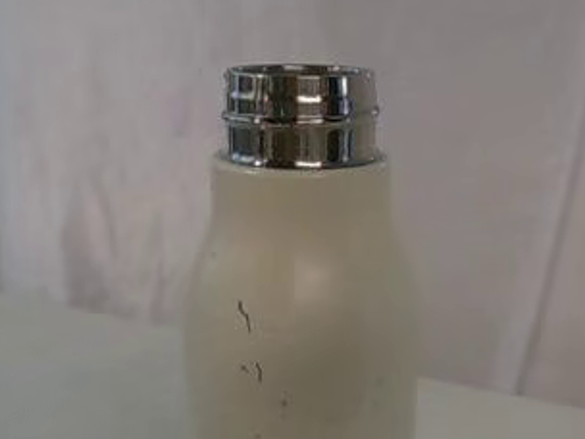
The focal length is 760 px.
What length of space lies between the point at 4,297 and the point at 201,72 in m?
0.267

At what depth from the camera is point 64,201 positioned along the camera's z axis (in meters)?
0.713

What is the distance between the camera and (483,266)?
0.535m

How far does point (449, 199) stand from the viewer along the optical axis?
21.14 inches

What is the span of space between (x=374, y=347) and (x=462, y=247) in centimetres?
36.7

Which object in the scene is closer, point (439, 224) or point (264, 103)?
point (264, 103)

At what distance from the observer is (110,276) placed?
2.328ft

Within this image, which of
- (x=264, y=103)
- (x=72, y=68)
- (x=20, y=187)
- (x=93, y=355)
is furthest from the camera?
(x=20, y=187)

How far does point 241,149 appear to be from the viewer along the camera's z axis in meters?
0.183

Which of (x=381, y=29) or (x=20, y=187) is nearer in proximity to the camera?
(x=381, y=29)

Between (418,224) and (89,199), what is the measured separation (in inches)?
12.24

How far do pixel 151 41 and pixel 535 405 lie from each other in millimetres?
407

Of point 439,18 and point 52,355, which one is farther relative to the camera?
point 52,355

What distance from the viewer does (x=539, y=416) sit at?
461 millimetres

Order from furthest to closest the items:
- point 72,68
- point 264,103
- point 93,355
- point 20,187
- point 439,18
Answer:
point 20,187, point 72,68, point 93,355, point 439,18, point 264,103

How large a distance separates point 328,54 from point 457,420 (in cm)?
27.3

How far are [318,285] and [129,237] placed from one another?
53.1 centimetres

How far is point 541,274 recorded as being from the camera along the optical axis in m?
0.517

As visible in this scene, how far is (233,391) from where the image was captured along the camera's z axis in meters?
0.183

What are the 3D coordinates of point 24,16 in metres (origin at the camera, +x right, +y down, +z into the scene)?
(-0.227, -0.171, 0.686)

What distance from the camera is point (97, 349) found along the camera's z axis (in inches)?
22.67

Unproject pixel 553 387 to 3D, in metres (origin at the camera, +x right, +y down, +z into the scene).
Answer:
(0.190, 0.122, 0.529)

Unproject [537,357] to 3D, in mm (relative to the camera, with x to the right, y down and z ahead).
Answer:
(178, 100, 531)
